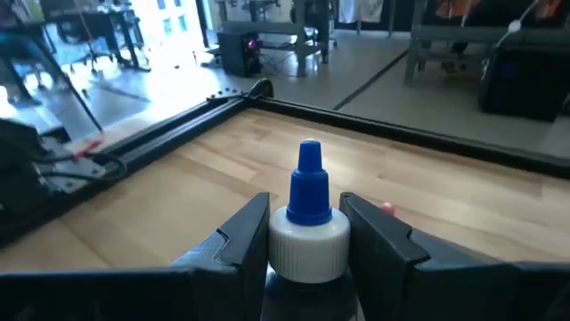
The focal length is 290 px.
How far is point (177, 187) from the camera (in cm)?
36.8
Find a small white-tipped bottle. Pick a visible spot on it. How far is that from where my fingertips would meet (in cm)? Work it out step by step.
Where the fingertips would meet: pixel (312, 210), depth: about 10.9 cm
Small white-tipped bottle: pixel (309, 286), depth: about 8.5 cm
Ahead = object depth - fingertip depth = 8.5 - 10.9 = -2.4 cm
Right of the fingertips: about -0.3 cm
Down from the fingertips: about 1.8 cm
Total distance = sqrt(ahead^2 + right^2 + down^2) = sqrt((-2.4)^2 + (-0.3)^2 + 1.8^2) = 3.0 cm
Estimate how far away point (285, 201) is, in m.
0.330
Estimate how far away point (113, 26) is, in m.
3.418
